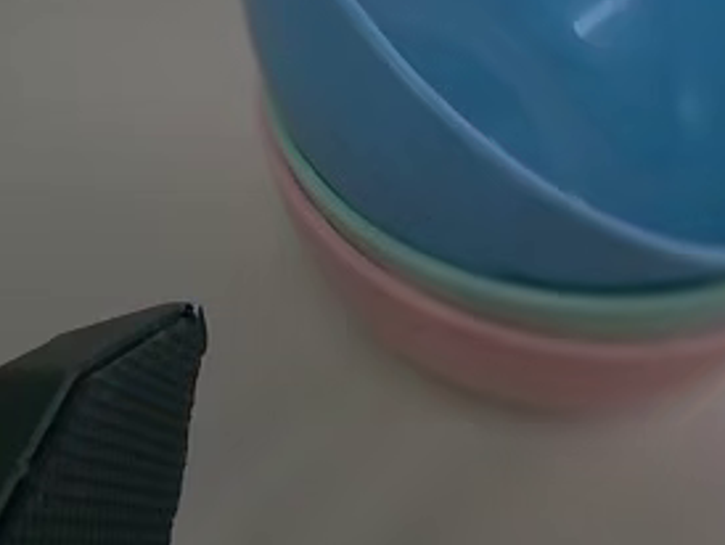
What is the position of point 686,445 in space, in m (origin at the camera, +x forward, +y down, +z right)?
(0.221, 0.037, 0.070)

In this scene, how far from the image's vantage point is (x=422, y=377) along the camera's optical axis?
0.754 ft

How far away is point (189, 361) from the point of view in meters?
0.100

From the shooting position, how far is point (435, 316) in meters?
0.187

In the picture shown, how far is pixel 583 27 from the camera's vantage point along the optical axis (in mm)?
243

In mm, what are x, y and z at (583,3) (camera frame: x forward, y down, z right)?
(243, -64, 53)

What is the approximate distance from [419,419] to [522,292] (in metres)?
0.056

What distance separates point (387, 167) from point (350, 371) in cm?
7.0

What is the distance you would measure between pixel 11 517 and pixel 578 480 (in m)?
0.166

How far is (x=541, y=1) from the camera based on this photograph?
24.4 cm

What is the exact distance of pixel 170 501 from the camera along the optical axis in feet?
0.306

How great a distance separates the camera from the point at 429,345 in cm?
20.1

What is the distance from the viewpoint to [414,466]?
217 millimetres

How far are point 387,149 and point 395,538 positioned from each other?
8.1cm

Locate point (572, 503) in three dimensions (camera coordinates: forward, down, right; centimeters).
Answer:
(21.3, 4.7, 4.3)

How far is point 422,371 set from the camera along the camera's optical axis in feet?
0.757
